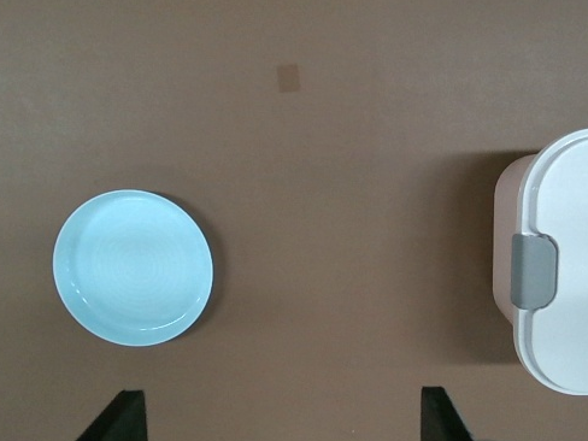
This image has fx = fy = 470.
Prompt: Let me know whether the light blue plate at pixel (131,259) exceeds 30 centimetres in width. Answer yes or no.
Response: no

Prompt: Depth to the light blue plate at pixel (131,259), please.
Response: 552 millimetres

